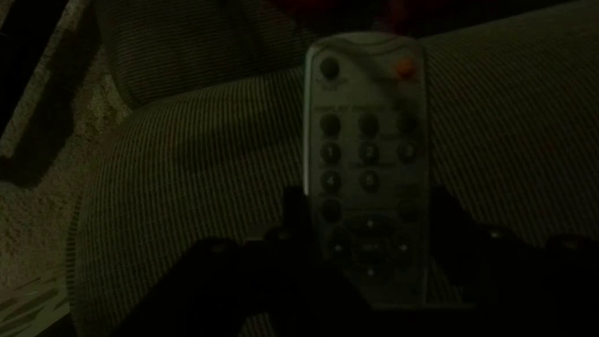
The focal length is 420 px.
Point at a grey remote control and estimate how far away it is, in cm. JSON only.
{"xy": [368, 138], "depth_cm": 15.8}
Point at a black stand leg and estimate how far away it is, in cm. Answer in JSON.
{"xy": [15, 68], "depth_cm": 90.3}
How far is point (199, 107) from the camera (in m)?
0.41
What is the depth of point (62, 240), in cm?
102.7
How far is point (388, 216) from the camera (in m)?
0.16
